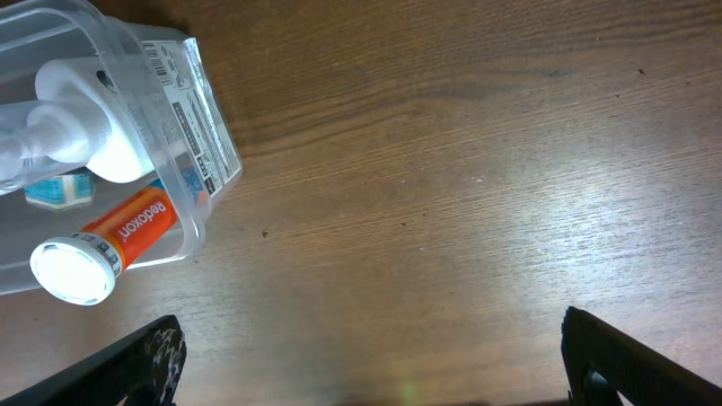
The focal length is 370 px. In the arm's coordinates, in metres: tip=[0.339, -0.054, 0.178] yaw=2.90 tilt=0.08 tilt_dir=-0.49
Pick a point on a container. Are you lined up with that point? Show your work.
Container: pixel (53, 29)
Spot straight below the gripper: (379, 147)
Error right in the image: about -0.146 m
Error up in the image: about 0.076 m
Image right, in the arm's axes = (cos(yaw), sin(yaw)) = (cos(2.90), sin(2.90)) = (-0.971, 0.239)
Image up, in the arm's axes = (-sin(yaw), cos(yaw)) = (-0.239, -0.971)
Move = error right * image right + error up * image up = -0.146 * (-0.971, 0.239) + 0.076 * (-0.239, -0.971) = (0.124, -0.109) m
Target = tip + move = (0.339, -0.054) + (0.124, -0.109) = (0.463, -0.163) m
Distance to move = sqrt(0.124^2 + (-0.109)^2) = 0.165 m
Lined up (within 0.02 m)? 0.165 >= 0.02, so no
